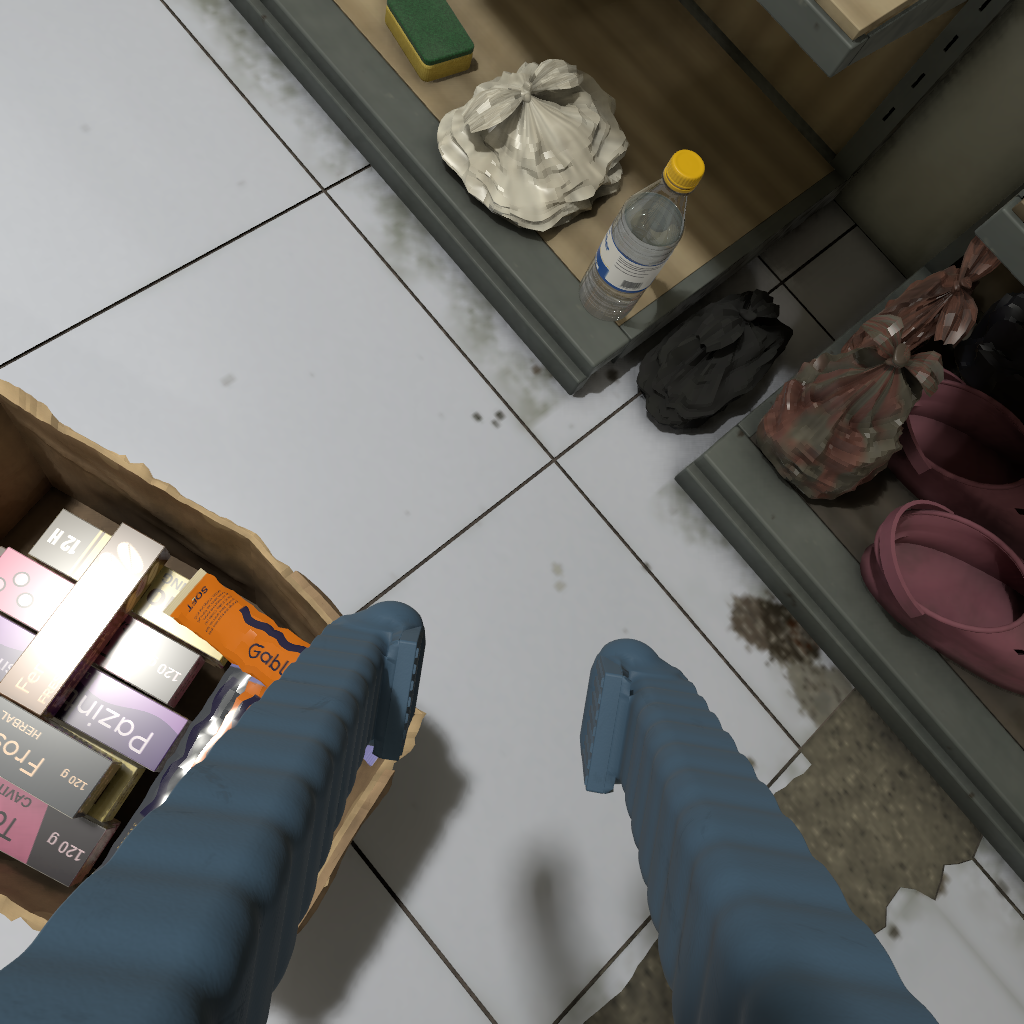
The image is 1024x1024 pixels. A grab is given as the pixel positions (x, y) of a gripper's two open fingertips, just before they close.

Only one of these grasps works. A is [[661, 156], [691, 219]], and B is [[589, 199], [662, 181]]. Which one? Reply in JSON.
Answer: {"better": "A", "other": "finger_hits_object"}

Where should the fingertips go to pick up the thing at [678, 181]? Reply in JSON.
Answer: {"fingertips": [[648, 171], [698, 204]]}

